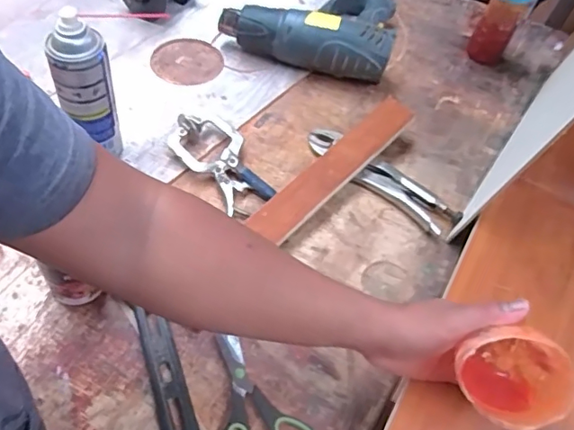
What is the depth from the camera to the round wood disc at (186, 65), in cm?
79.0
